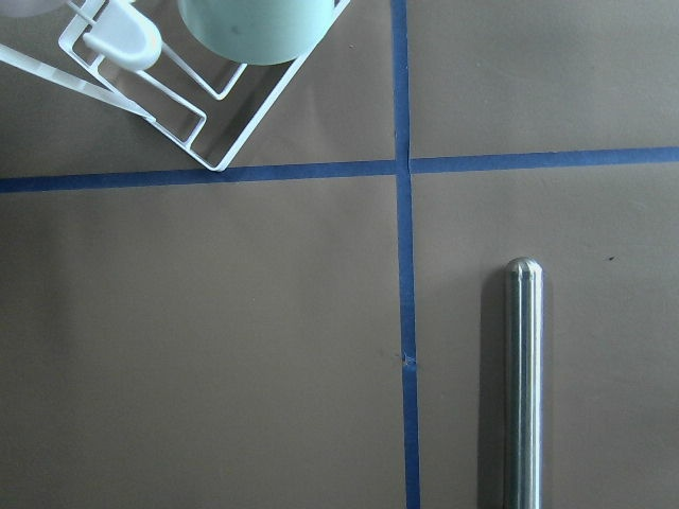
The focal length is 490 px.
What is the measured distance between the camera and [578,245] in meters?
0.331

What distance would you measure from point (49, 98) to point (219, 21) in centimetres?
18.6

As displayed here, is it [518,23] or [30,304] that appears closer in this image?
[518,23]

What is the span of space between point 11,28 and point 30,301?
0.187m

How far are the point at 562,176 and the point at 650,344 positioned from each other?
131 millimetres

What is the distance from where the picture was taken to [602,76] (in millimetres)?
319

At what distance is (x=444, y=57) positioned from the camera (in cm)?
32.1

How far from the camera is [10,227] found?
344 mm

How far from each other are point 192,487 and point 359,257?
0.208 metres

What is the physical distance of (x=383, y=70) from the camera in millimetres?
324

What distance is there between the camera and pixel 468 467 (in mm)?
351

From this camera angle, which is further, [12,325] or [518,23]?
[12,325]

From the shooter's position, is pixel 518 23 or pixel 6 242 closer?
pixel 518 23

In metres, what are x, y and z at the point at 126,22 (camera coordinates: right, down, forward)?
(-0.075, -0.082, 0.173)

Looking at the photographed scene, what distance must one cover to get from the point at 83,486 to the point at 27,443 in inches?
2.03

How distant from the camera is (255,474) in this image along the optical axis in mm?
357

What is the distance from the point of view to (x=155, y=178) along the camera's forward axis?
33.7 cm

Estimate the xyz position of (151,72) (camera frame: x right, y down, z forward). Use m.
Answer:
(-0.126, -0.124, 0.330)

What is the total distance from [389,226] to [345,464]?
0.174m

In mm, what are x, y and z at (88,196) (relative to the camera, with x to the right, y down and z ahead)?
(-173, -42, 340)

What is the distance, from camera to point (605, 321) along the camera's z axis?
336mm
